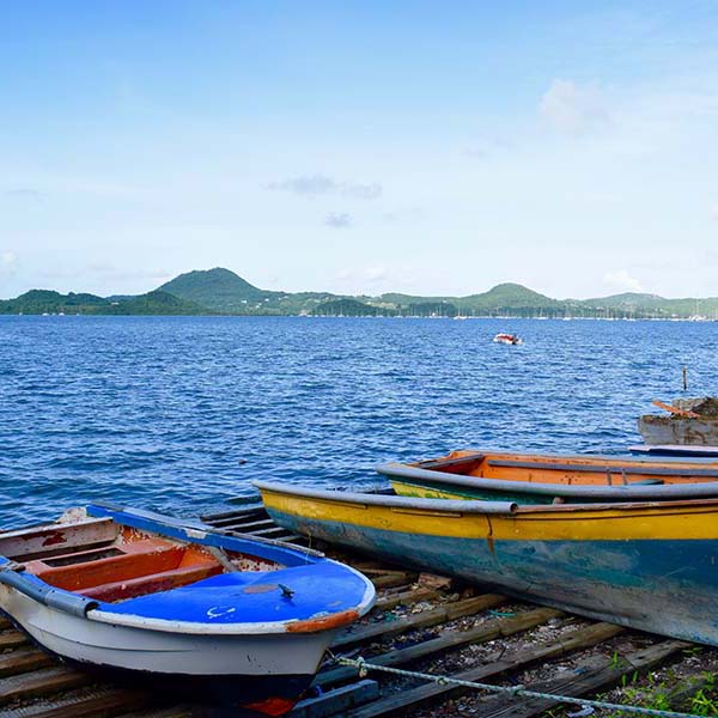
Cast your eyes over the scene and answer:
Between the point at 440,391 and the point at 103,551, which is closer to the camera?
the point at 103,551

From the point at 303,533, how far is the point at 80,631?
449cm

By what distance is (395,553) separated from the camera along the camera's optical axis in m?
8.74

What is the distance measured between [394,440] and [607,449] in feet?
22.2

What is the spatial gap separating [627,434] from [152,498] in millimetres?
16893

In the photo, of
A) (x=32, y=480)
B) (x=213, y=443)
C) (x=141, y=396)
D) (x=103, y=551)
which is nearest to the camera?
(x=103, y=551)

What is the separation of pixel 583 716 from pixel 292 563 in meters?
2.47

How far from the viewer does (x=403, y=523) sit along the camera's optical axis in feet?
27.7

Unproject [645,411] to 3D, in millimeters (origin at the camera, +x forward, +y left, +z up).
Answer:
(34844, -12456, -2262)

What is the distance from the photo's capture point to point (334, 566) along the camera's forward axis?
6.13 m

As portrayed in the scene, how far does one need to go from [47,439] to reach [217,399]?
1325 cm

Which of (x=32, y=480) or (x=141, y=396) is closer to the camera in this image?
(x=32, y=480)

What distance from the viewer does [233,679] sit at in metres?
5.43

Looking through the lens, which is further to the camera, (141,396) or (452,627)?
(141,396)

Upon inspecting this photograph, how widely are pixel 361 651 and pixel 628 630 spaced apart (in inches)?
95.9

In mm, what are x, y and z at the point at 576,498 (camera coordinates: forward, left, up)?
(7871, -2132, -1369)

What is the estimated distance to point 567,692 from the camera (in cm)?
609

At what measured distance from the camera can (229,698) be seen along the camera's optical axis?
219 inches

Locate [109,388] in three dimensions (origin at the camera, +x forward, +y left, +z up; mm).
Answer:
(43875, 13654, -1604)

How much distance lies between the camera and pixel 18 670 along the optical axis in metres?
6.39

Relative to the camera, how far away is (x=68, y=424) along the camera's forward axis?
30031 millimetres

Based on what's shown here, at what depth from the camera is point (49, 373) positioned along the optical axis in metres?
53.8

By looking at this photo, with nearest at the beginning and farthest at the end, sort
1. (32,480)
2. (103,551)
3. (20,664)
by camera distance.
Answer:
(20,664) → (103,551) → (32,480)
